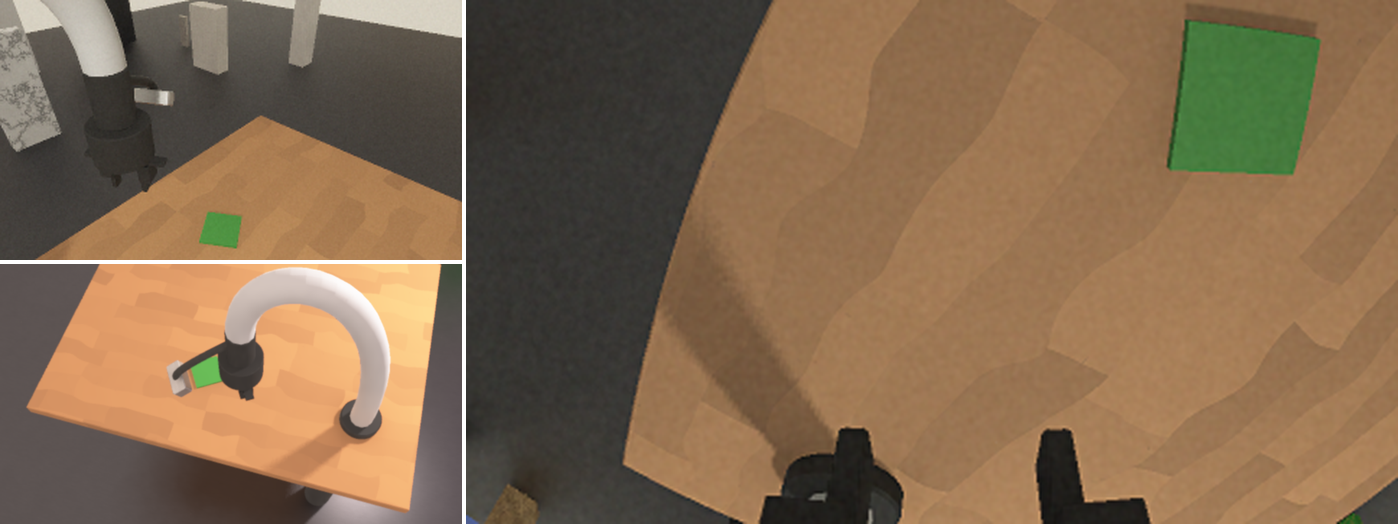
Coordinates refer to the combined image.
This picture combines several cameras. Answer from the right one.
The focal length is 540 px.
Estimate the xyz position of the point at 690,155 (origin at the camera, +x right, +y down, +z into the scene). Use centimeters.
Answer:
(-48.6, -20.7, 100.2)

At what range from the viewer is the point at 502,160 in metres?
1.039

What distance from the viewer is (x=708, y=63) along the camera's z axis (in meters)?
0.897

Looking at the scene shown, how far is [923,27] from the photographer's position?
0.662 ft

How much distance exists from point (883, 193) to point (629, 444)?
12.93 inches

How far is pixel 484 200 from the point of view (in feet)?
3.648

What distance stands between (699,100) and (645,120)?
5.59 inches

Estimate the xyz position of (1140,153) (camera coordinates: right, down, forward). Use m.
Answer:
(0.092, -0.048, 0.224)

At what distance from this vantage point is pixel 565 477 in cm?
187.4

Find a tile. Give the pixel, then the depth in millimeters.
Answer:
(1242,99), 200 millimeters

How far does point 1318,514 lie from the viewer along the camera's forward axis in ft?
1.325

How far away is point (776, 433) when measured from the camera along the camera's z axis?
351mm

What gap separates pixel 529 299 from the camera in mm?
1284

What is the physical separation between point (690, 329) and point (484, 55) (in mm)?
1187

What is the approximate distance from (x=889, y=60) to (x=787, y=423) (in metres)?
0.245
